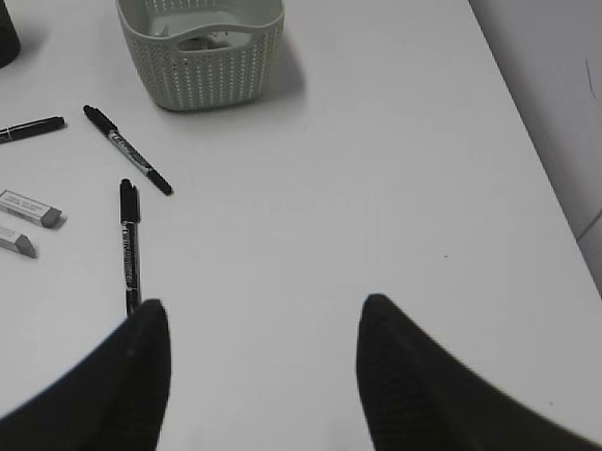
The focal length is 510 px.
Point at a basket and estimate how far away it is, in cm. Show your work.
Pixel: (203, 54)
Endpoints: (131, 55), (275, 55)
Span in the image = 275 - 131 = 144 px
True span ~ 13.3 cm
Distance = focal length * true span / span in the image = 510 * 13.3 / 144 = 47.1 cm
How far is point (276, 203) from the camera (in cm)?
44.6
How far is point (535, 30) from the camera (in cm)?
54.0
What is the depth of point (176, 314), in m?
0.378
